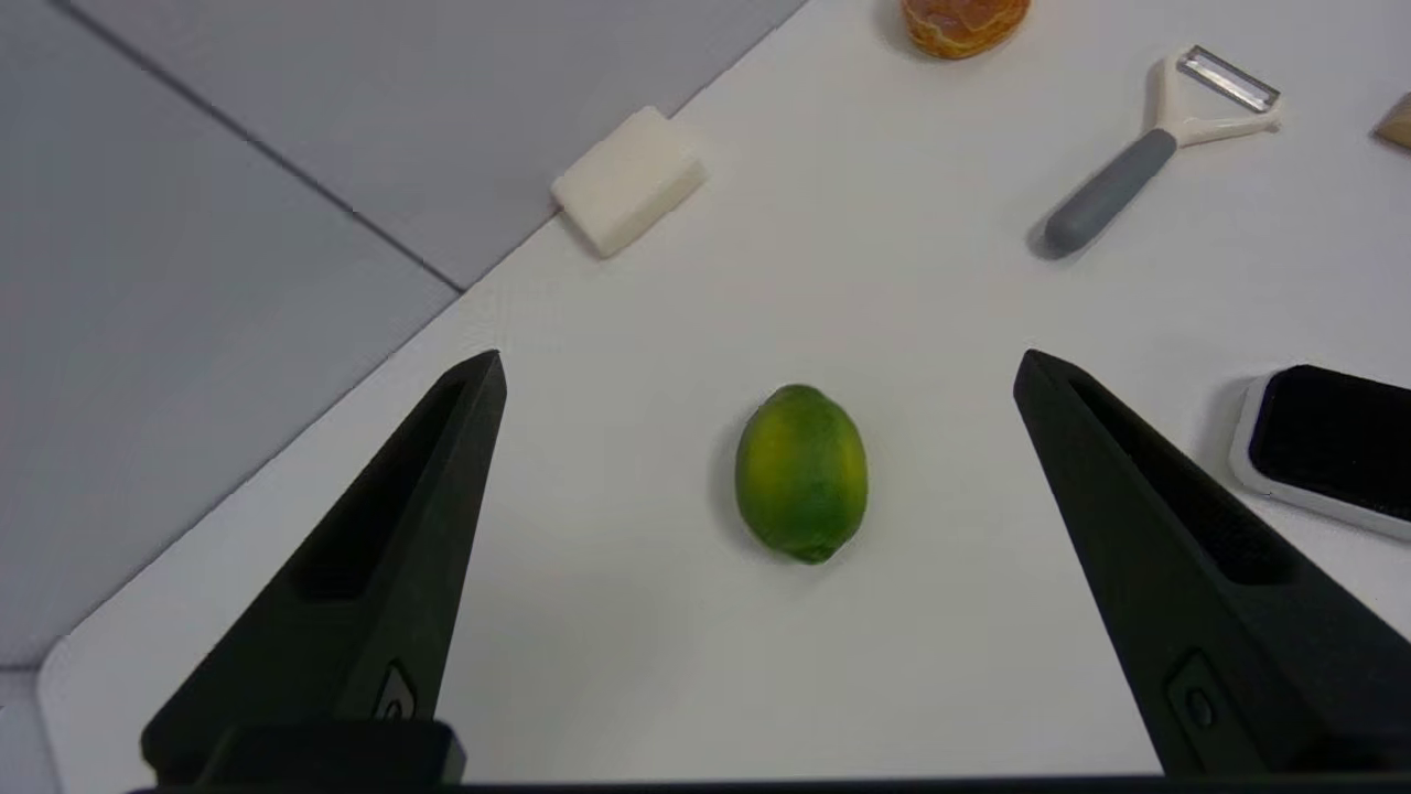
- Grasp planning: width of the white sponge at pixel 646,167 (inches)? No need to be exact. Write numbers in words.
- three inches
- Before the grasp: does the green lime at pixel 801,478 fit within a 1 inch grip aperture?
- nope
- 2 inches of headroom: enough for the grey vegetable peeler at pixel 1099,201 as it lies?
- yep
